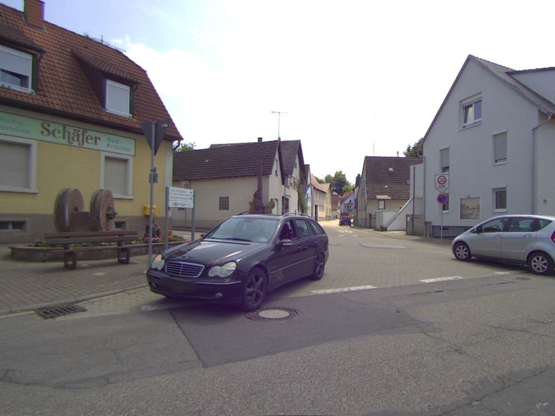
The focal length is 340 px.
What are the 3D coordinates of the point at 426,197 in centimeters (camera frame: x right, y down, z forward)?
(1100, -79, 2447)

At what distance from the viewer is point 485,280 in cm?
756

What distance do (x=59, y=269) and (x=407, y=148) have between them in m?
62.8

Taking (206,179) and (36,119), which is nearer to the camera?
(36,119)

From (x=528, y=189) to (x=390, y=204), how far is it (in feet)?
86.2

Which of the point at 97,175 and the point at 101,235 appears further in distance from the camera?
the point at 97,175

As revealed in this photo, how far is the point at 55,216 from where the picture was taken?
10.00 metres

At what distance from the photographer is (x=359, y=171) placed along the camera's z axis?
161 ft

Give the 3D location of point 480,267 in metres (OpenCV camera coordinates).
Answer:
(5.74, 1.62, 9.28)

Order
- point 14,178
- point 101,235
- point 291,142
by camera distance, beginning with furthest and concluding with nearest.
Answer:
point 291,142 → point 14,178 → point 101,235

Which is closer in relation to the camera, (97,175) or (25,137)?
(25,137)

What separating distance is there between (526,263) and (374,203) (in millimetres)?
33332

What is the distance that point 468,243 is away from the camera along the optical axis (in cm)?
1098

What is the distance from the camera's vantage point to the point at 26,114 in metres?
12.8

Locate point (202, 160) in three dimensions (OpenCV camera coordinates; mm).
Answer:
(-6234, -3855, 29196)

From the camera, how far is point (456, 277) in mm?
7788

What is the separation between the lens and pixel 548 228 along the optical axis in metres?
8.69

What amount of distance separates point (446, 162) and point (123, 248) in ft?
69.4

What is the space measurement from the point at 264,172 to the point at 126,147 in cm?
1060

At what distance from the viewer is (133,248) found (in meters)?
10.2

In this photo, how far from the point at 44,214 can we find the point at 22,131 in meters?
2.87

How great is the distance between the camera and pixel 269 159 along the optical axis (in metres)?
25.3

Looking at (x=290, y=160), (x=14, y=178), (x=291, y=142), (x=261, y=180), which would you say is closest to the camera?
(x=14, y=178)
